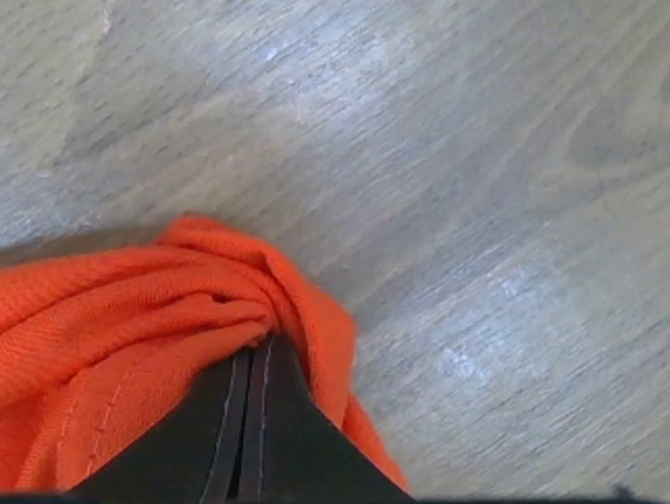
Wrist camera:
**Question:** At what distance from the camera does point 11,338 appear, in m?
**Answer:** 0.146 m

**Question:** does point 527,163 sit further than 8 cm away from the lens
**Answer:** yes

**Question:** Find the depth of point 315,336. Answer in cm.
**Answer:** 15.2 cm

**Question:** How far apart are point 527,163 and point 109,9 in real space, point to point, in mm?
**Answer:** 86 mm

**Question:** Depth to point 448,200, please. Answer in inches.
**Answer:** 6.4 in

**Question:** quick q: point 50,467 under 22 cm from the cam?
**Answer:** yes

